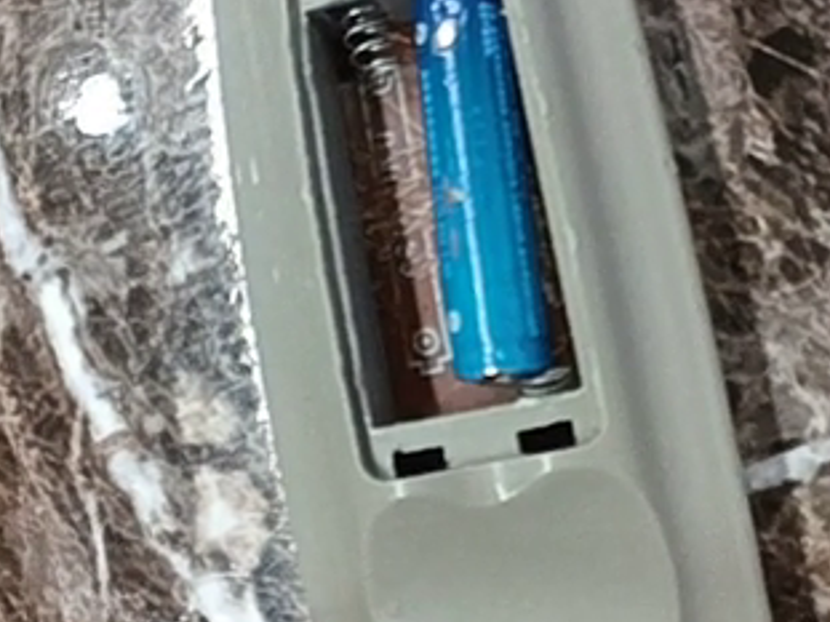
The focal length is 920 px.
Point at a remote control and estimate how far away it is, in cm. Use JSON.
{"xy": [497, 481], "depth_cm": 8.5}
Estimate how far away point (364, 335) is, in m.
0.091
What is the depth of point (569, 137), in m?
0.091
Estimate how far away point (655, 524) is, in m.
0.085
